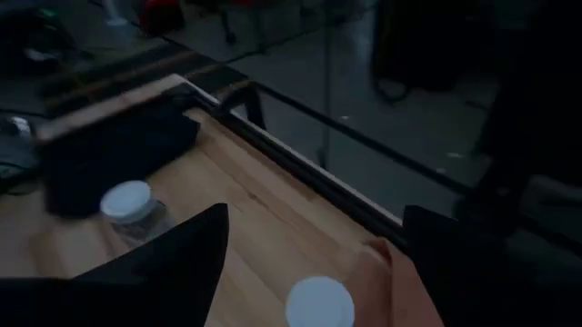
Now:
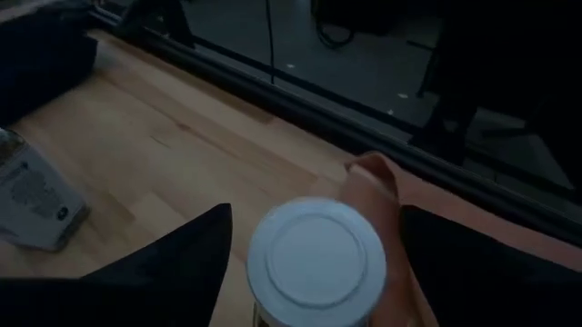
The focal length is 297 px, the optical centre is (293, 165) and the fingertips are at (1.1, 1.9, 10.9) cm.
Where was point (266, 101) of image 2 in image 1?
[312, 183]
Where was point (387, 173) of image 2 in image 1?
[388, 255]
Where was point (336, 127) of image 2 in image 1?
[361, 211]
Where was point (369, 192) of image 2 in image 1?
[372, 267]
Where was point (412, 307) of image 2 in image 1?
out of view
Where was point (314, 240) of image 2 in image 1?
[320, 299]
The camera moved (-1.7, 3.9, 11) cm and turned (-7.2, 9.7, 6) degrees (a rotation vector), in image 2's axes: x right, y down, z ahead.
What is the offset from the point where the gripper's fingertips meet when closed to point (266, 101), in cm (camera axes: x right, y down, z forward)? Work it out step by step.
Match in image 1: (312, 183)
Lens distortion: small
With the camera's turn undone = (312, 183) rotated by (7.2, -9.7, -6) degrees = (261, 146)
Disparity in y = 146 - 101 = 45 px
Pixels from centre = 146 - 165 = -19 px
Depth = (focal length * move down - pixels from centre * move ahead) / disparity = (297 * 3.9 - (-19) * 11) / 45 = (1158.3 - (-209)) / 45 = 1367.3 / 45 = 30.4 cm
Right of the camera = (x - centre x) * depth / focal length = (266 - 293) * 30.4 / 297 = -2.8 cm
Down from the camera = (y - centre y) * depth / focal length = (101 - 165) * 30.4 / 297 = -6.6 cm
From the fingertips = (right, down, depth) - fingertips = (-2.8, -6.6, 30.4) - (1.1, 1.9, 10.9) = (-3.9, -8.5, 19.5) cm
Between the fingers? no
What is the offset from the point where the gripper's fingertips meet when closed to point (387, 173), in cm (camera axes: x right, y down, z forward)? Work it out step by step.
Match in image 1: (388, 255)
Lens distortion: small
With the camera's turn undone = (388, 255) rotated by (7.2, -9.7, -6) degrees = (340, 206)
Disparity in x = 340 - 387 = -47 px
Pixels from centre = 340 - 293 = 47 px
Depth = (focal length * move right - pixels from centre * move ahead) / disparity = (297 * (-1.7) - 47 * 11) / (-47) = (-504.9 - 517) / (-47) = -1021.9 / (-47) = 21.7 cm
Right of the camera = (x - centre x) * depth / focal length = (387 - 293) * 21.7 / 297 = 6.9 cm
Down from the camera = (y - centre y) * depth / focal length = (173 - 165) * 21.7 / 297 = 0.6 cm
From the fingertips = (right, down, depth) - fingertips = (6.9, 0.6, 21.7) - (1.1, 1.9, 10.9) = (5.8, -1.3, 10.8) cm
Between the fingers? no
